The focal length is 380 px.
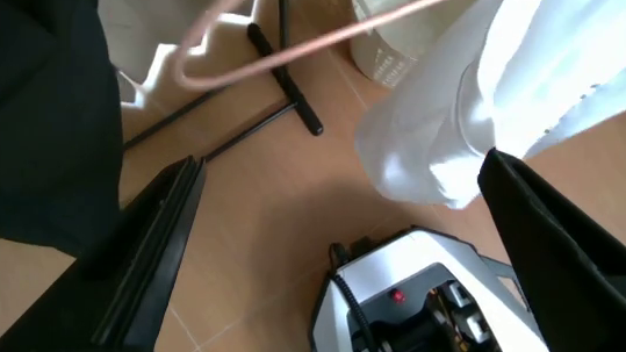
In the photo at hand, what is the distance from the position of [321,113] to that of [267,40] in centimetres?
29.1

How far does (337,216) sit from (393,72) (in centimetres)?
45.8

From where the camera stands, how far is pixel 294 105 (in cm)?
118.5

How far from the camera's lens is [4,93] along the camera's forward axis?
0.888ft

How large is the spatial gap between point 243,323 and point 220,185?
0.428 meters

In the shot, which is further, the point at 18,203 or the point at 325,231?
the point at 325,231

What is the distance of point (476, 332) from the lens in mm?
976

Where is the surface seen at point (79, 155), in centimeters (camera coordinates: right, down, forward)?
(-23.2, -2.1, 37.5)

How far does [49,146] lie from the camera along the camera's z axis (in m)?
0.328

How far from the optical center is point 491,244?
1.194 meters

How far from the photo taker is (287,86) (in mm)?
1184

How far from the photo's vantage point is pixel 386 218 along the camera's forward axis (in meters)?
1.189

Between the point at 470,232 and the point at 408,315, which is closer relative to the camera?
the point at 408,315

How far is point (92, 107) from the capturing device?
38.6 cm

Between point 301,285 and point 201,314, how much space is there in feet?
1.030

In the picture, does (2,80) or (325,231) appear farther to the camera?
(325,231)

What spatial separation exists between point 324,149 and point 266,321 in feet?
1.836

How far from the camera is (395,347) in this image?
3.071 ft

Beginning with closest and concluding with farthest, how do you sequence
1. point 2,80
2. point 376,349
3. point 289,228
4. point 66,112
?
point 2,80
point 66,112
point 376,349
point 289,228

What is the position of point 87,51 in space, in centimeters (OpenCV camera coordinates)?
(-22.5, -12.4, 37.7)

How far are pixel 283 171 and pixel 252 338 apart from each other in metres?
0.519

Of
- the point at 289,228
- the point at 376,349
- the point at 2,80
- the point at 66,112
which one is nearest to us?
the point at 2,80

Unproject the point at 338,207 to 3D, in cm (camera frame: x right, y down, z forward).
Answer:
(8.1, 9.8, 118.6)
